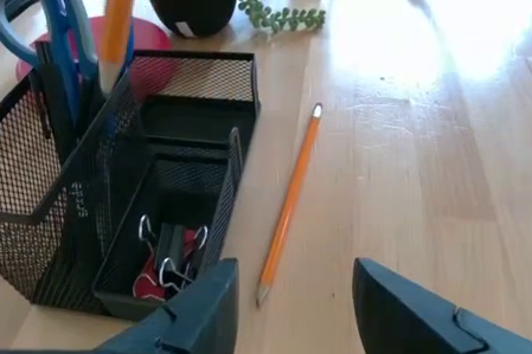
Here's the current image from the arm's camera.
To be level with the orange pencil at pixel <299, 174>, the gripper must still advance 17.8 centimeters.
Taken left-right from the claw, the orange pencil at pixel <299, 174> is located 2.3 centimeters right.
